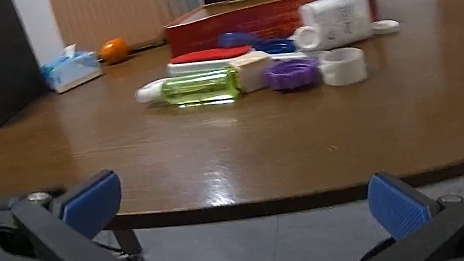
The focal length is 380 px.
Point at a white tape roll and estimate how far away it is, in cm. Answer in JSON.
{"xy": [343, 65], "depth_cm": 36.1}
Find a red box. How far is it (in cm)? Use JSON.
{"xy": [271, 14], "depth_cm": 55.0}
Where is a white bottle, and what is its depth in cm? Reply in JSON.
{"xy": [328, 20], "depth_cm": 47.1}
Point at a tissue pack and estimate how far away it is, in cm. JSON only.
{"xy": [73, 71], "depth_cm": 71.3}
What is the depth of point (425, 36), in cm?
44.3
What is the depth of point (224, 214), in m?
0.233
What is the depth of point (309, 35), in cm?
42.6
